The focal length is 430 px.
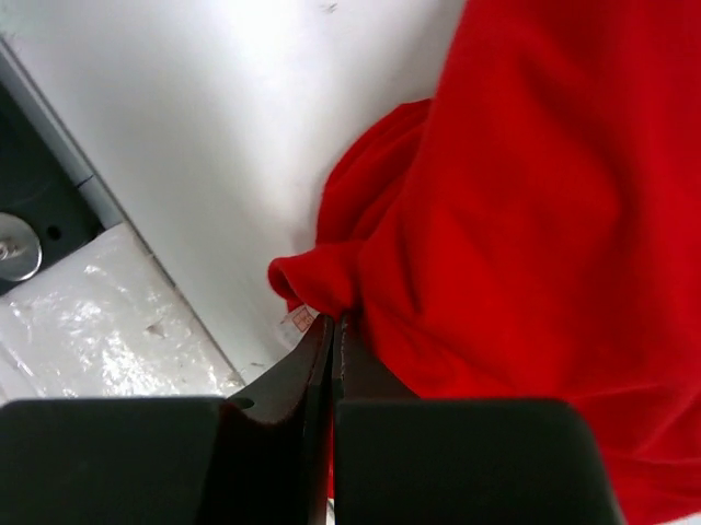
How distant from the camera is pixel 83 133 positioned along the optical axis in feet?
0.585

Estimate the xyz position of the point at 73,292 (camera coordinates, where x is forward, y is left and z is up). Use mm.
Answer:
(197, 128, -12)

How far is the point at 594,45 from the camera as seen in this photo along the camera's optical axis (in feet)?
0.346

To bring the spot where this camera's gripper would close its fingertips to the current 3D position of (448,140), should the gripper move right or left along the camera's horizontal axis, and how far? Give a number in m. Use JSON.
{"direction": "right", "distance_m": 0.032}

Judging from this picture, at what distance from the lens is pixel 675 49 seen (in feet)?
0.335

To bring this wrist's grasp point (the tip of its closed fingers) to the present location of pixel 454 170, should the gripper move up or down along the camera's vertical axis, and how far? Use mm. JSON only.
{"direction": "up", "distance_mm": 45}

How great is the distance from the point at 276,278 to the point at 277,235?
0.031 m

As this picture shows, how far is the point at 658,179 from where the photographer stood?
10.7 cm

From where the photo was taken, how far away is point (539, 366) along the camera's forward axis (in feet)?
0.424

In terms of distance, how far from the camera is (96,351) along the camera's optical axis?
0.674 feet

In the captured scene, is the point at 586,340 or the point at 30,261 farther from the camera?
the point at 30,261

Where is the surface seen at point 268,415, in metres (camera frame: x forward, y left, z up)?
(0.068, 0.013, -0.023)

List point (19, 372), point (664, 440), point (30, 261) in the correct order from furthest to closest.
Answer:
point (19, 372) → point (30, 261) → point (664, 440)

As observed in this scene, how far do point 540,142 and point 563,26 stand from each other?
0.029 metres

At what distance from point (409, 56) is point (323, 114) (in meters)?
0.039

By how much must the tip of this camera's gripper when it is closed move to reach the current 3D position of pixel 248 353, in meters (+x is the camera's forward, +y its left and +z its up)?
(0.055, 0.044, -0.022)

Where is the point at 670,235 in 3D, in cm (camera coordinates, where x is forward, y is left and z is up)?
(10.9, -8.1, 0.8)

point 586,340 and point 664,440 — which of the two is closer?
point 586,340

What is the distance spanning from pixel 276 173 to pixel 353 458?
161 mm

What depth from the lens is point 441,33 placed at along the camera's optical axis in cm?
16.2

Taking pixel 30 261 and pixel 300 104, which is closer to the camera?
pixel 300 104

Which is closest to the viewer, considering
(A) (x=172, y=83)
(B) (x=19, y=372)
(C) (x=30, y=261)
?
(A) (x=172, y=83)

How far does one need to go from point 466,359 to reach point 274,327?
10.0 centimetres

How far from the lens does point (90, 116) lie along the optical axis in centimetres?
17.6

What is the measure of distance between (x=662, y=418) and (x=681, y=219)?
0.068m

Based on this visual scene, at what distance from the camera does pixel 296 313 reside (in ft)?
0.622

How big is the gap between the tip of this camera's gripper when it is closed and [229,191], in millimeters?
76
